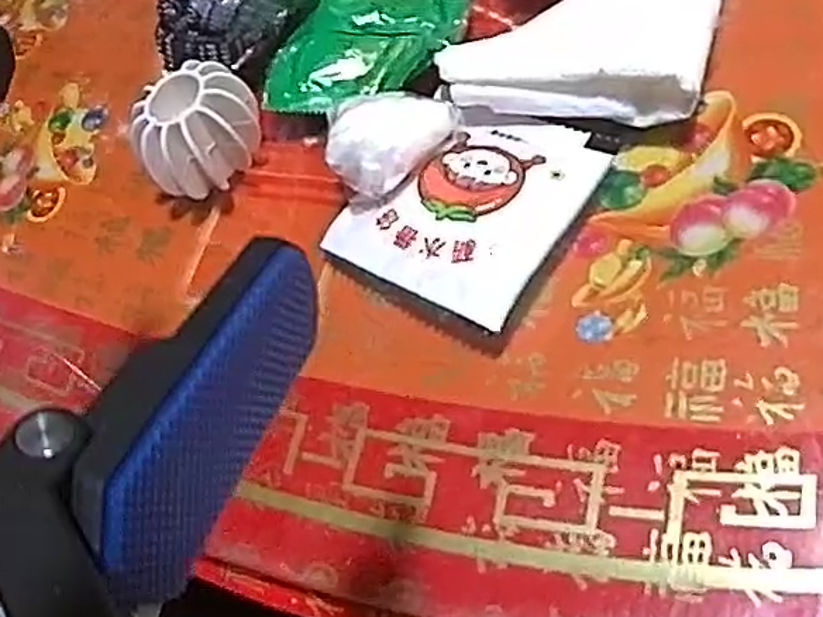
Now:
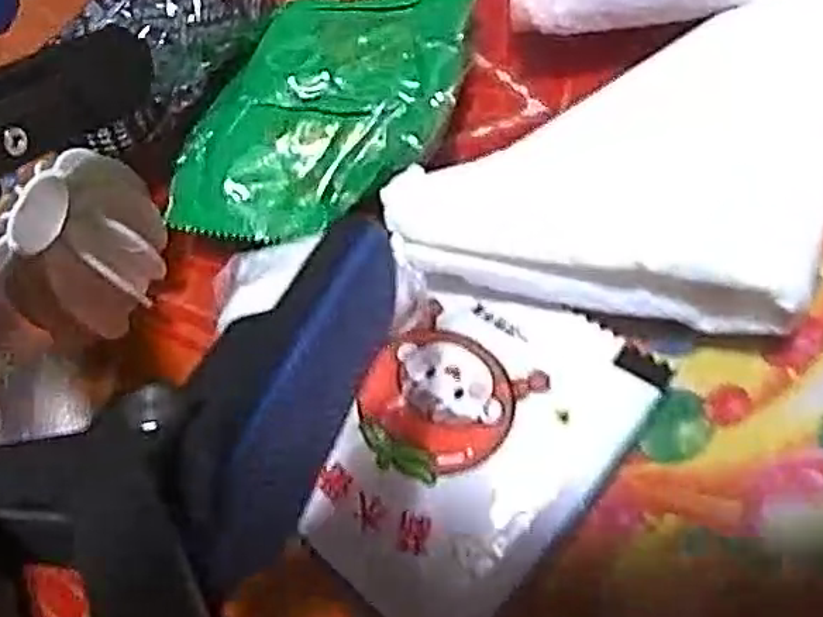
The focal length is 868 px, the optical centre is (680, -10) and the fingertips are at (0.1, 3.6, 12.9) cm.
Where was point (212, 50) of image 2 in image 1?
[291, 0]
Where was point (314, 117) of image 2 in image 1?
[371, 37]
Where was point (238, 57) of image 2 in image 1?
[307, 7]
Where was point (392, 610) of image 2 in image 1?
[447, 301]
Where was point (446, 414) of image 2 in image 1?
[479, 184]
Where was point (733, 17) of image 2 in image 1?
out of view
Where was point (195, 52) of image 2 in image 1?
[281, 1]
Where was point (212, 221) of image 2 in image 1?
[299, 104]
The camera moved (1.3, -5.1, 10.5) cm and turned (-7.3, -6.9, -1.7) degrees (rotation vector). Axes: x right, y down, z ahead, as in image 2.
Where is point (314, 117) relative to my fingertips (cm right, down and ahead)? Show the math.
In image 1: (371, 37)
Lens distortion: large, but it mostly cancels out here
With the camera's turn undone = (371, 37) rotated by (7.3, 6.9, 1.7) degrees = (485, -81)
Parallax in y = -81 - 117 = -198 px
Pixels from centre = -81 - (-10) = -71 px
Depth = (focal length * move down - pixels from centre * move ahead) / parallax = (868 * (-5.1) - (-71) * 10.5) / (-198) = (-4426.8 - (-745.5)) / (-198) = -3681.3 / (-198) = 18.6 cm
Right of the camera ~ -8.4 cm
Down from the camera ~ 2.9 cm
Offset = (right, down, depth) - fingertips = (-8.4, 2.9, 18.6) - (0.1, 3.6, 12.9) = (-8.5, -0.7, 5.7) cm
Is that point where the fingertips would close? no
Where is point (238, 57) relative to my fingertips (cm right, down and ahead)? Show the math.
In image 1: (307, 7)
Lens distortion: large, but it mostly cancels out here
With the camera's turn undone = (307, 7) rotated by (7.3, 6.9, 1.7) degrees = (425, -112)
Parallax in x = 425 - 238 = 187 px
Pixels from centre = 425 - 680 = -255 px
Depth = (focal length * move right - pixels from centre * move ahead) / parallax = (868 * 1.3 - (-255) * 10.5) / 187 = (1128.4 - (-2677.5)) / 187 = 3805.9 / 187 = 20.4 cm
Right of the camera ~ -11.5 cm
Down from the camera ~ 1.7 cm
Offset = (right, down, depth) - fingertips = (-11.5, 1.7, 20.4) - (0.1, 3.6, 12.9) = (-11.6, -1.9, 7.5) cm
Is that point where the fingertips would close? no
